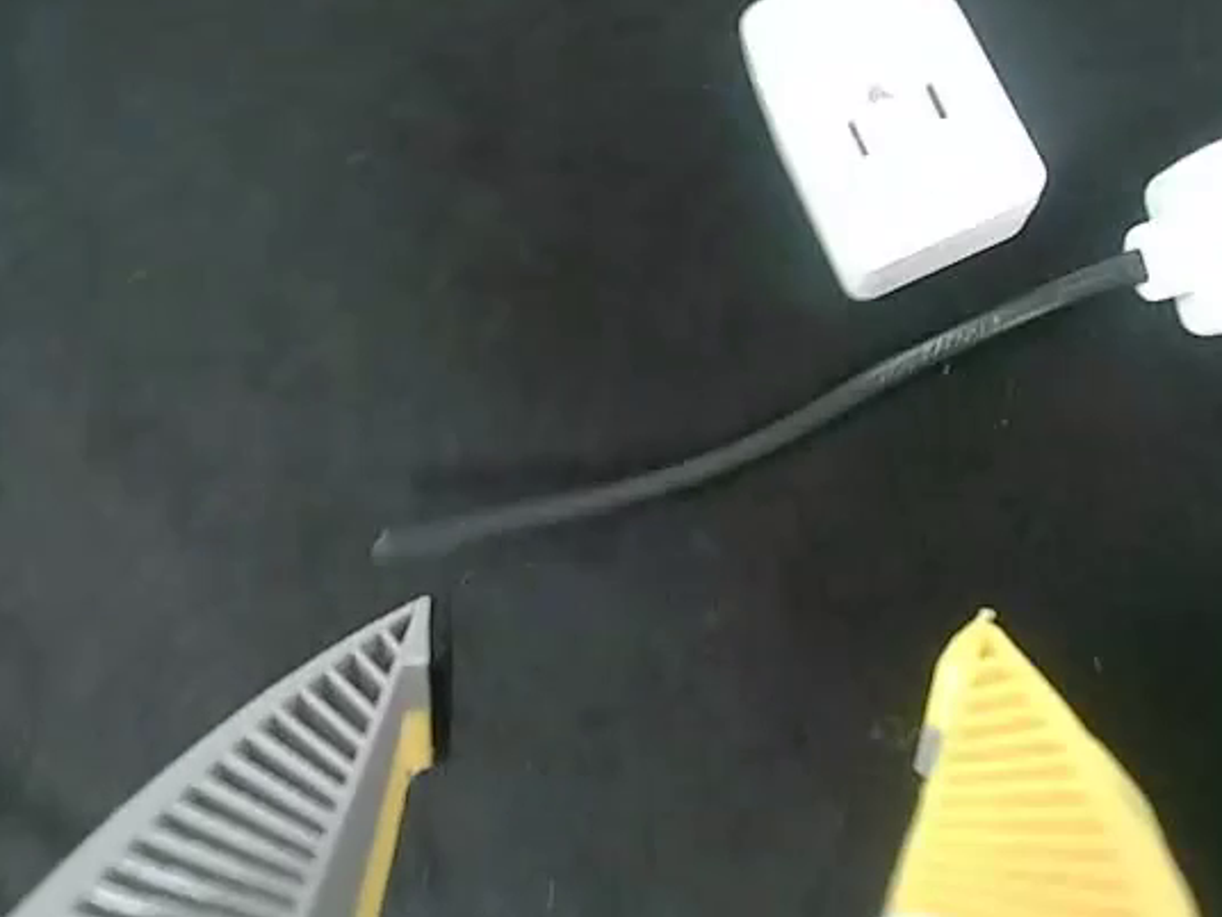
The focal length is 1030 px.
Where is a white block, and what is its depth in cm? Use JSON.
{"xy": [1209, 231], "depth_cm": 15.8}
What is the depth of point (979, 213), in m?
0.159
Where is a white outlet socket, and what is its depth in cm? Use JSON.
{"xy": [890, 117], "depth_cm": 16.2}
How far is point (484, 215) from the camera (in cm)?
19.2
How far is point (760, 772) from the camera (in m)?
0.184
